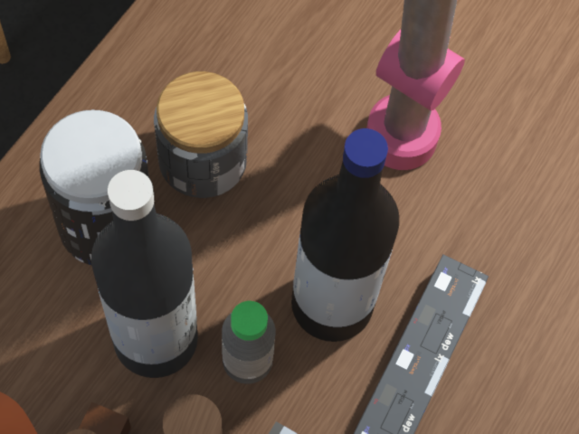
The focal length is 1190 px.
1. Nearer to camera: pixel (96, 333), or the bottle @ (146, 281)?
the bottle @ (146, 281)
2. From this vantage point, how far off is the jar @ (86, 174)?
97.6 centimeters
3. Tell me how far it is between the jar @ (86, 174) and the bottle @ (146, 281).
14.5 centimeters
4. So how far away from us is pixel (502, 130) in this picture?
118.0 centimeters
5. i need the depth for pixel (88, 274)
109.5 centimeters
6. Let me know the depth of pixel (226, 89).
106.7 centimeters
